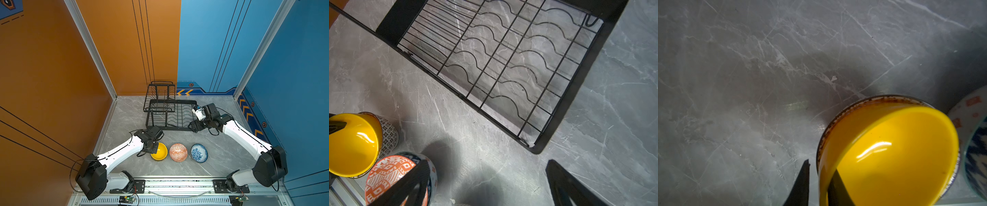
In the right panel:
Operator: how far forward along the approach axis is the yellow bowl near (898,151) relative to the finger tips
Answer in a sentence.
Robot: Along the gripper's pointing direction, the yellow bowl near (898,151) lies ahead of the fingertips by 2.1 cm.
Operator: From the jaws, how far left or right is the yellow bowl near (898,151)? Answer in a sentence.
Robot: The side-to-side move that centers the gripper on the yellow bowl near (898,151) is 8.3 cm right.
